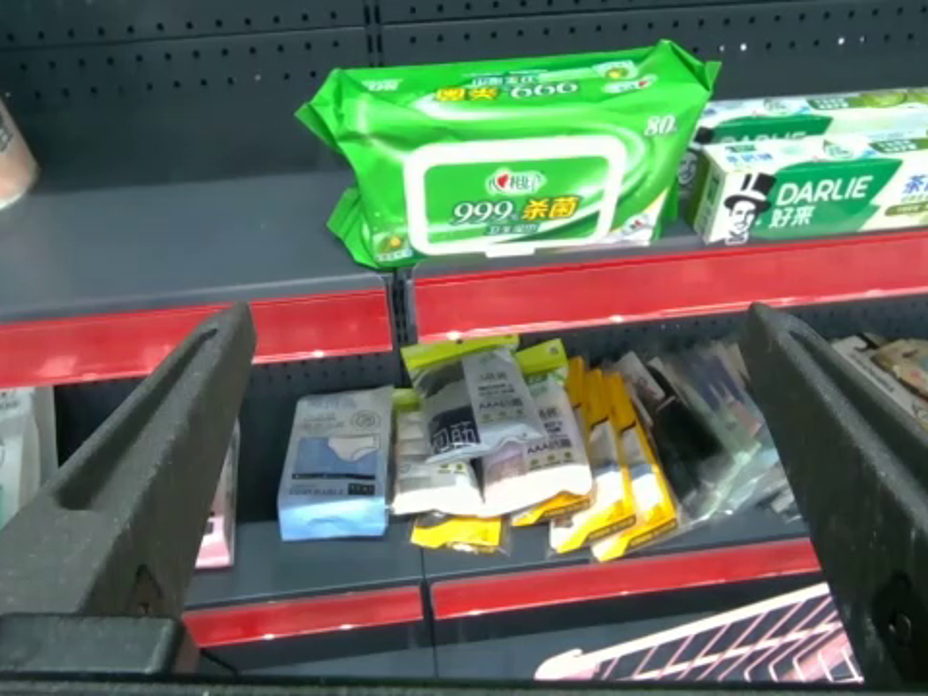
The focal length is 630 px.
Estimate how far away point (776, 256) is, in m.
0.411
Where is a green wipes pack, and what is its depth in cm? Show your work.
Pixel: (503, 165)
Opposite edges: (353, 168), (690, 140)
Apparent size = sqrt((690 - 353)**2 + (168 - 140)**2) = 338 px
Actual size ~ 18.1 cm
Depth = focal length * actual size / apparent size = 630 * 18.1 / 338 = 33.7 cm
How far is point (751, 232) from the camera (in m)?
0.402
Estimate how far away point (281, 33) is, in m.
0.545
